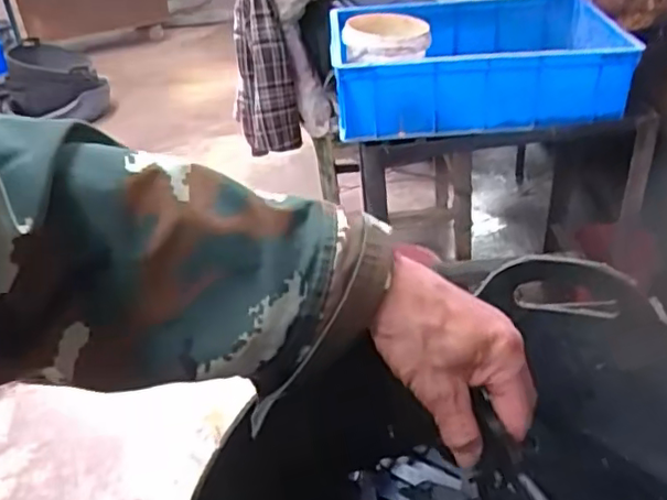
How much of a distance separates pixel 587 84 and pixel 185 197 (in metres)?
0.947

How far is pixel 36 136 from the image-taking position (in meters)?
0.315

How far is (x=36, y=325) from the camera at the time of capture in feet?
1.093

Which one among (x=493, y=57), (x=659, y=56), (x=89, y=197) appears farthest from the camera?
(x=659, y=56)

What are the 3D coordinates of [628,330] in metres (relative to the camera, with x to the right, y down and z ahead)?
(0.228, 0.062, 0.501)

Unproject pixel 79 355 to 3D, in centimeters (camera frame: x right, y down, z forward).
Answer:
(-13.4, 5.6, 34.6)

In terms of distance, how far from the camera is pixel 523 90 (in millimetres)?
1099

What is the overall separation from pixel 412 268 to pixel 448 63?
80.1 centimetres

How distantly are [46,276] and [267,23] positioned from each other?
1.255 meters

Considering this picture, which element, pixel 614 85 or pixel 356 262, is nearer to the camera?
pixel 356 262

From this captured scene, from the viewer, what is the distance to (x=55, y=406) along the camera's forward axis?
1711 millimetres

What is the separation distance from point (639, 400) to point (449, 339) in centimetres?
25.3

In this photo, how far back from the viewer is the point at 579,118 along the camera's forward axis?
112.8cm

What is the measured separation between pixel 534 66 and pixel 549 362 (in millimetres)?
688

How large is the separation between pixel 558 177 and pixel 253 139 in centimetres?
97.7

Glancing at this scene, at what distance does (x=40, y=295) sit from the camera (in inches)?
12.84

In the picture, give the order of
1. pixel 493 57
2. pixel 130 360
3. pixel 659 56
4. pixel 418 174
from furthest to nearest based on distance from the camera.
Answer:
pixel 418 174 > pixel 659 56 > pixel 493 57 > pixel 130 360

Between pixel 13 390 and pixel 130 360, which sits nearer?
pixel 130 360

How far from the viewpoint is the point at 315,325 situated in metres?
0.347

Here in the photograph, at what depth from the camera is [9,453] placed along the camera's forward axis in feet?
5.168

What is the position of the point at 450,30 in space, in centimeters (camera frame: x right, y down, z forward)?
(24.0, -45.1, 131.9)

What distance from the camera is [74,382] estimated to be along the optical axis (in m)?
0.351

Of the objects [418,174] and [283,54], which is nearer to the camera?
[283,54]
